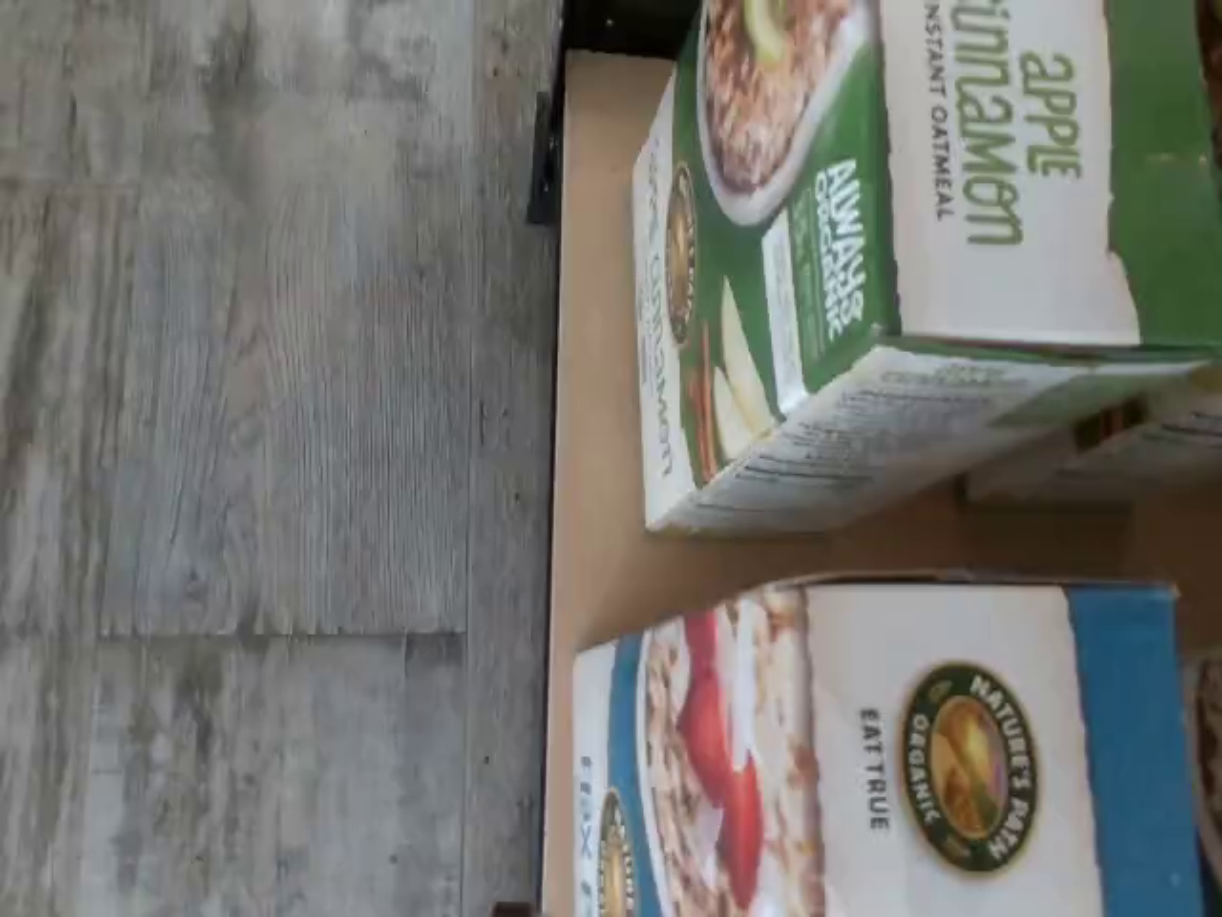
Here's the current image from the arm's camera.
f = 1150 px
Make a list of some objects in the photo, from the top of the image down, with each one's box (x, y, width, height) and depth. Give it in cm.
- green oatmeal box: [632, 0, 590, 531]; 18.5 cm
- blue white oatmeal box: [573, 581, 628, 336]; 16.6 cm

